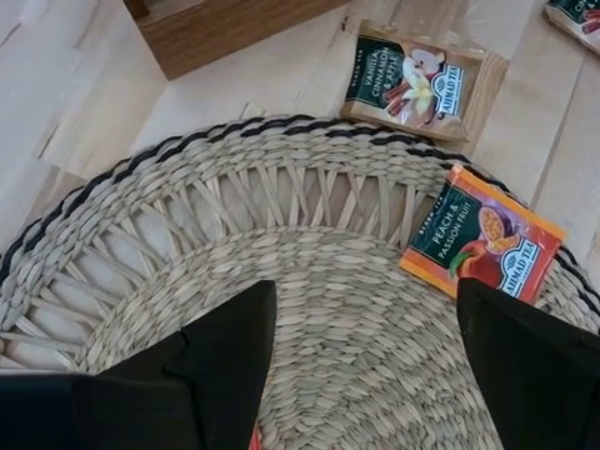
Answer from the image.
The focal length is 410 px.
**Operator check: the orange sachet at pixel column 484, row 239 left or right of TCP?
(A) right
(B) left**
(A)

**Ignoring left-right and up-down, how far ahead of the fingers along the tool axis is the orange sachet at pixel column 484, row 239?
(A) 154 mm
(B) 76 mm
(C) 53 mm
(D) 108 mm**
(D)

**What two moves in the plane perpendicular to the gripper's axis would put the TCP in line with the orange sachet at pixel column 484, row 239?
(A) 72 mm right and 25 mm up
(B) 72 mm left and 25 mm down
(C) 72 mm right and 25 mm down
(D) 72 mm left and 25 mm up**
(C)

